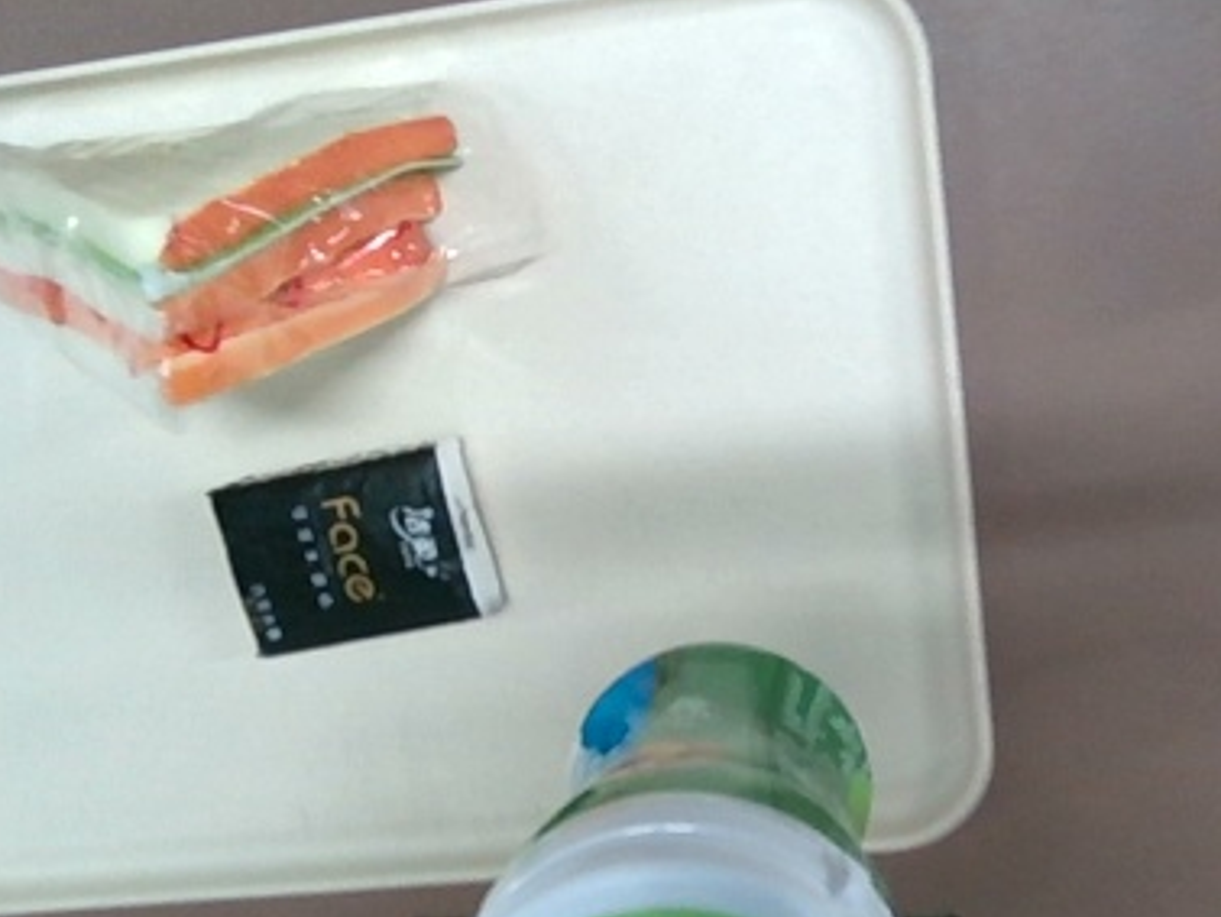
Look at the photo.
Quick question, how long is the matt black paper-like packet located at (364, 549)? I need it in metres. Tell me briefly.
I'd say 0.075 m.
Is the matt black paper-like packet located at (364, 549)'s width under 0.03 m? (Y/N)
N.
